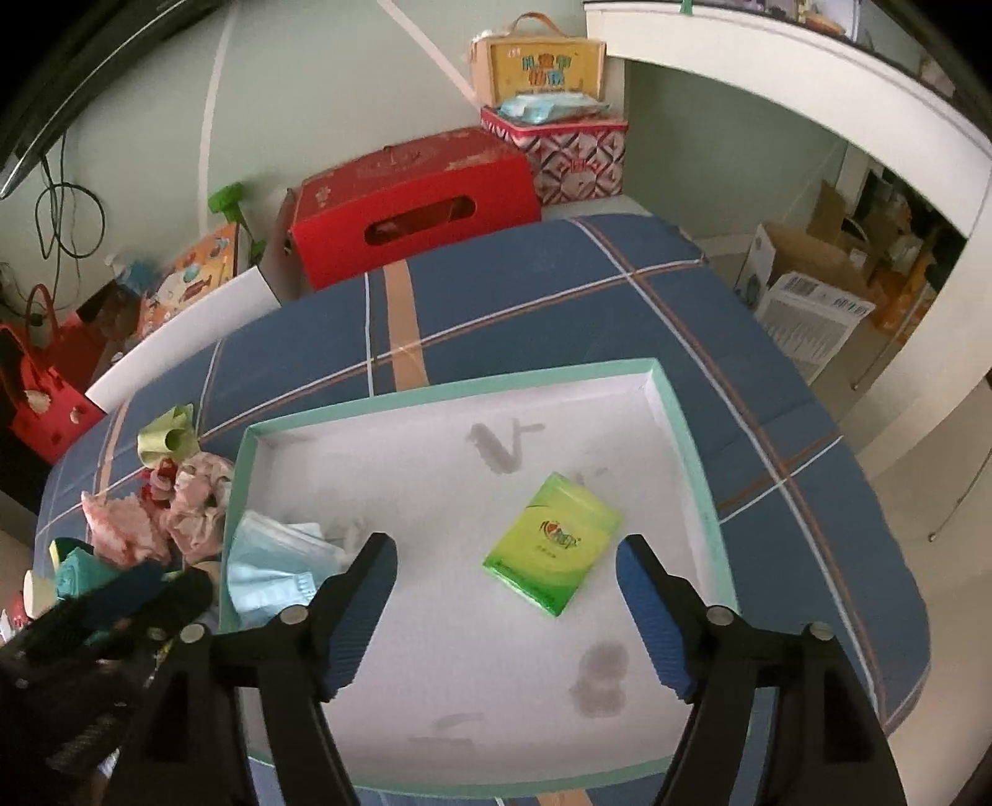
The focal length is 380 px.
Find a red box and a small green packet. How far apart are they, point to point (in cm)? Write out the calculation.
Red box: pixel (404, 199), depth ≈ 40.8 cm
Small green packet: pixel (545, 555), depth ≈ 18.0 cm
Offset in the image plane ≈ 39.1 cm
Depth offset = 40.8 - 18.0 = 22.8 cm
Straight-line distance = √(offset in the image plane² + depth offset²) = √(39.1² + 22.8²) = 45.3 cm
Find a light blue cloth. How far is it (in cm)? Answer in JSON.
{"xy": [277, 563], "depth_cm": 18.9}
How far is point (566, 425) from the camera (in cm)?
24.0
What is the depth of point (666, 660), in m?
0.067
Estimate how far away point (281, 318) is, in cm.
35.2
